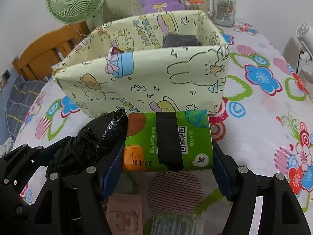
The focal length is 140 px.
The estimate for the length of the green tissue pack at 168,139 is 3in.
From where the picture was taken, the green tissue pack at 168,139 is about 4in away.
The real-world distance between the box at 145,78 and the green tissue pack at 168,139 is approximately 2in.
